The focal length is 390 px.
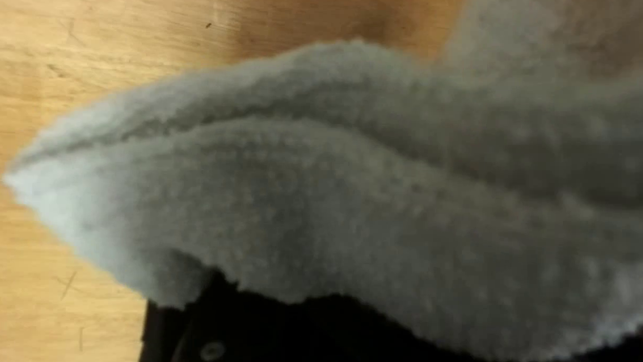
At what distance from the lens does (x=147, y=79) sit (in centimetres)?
20.9

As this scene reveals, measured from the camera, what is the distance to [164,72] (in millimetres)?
209

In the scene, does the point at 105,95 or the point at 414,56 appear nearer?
the point at 105,95

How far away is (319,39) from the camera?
21.8cm

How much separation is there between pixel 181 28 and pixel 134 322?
7.07 inches

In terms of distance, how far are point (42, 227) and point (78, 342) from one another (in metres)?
0.079

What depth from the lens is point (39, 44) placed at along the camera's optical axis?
0.196 metres

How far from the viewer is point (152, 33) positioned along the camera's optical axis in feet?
0.667

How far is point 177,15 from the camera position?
0.666ft

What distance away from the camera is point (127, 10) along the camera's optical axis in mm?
199

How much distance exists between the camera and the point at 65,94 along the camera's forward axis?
20.4 centimetres

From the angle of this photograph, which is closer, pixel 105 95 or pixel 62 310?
pixel 105 95

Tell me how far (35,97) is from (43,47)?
2.6 centimetres

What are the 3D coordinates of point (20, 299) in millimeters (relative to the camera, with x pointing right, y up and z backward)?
(-176, -69, -229)

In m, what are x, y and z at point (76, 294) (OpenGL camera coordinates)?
(-0.147, -0.068, -0.234)

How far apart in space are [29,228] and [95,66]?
9.9 centimetres

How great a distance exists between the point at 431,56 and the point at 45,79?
0.211m

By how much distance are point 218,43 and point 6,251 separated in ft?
0.548

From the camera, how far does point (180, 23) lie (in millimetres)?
204

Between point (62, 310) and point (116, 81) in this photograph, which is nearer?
point (116, 81)

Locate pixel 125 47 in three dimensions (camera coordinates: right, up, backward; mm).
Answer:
(-101, 69, -203)
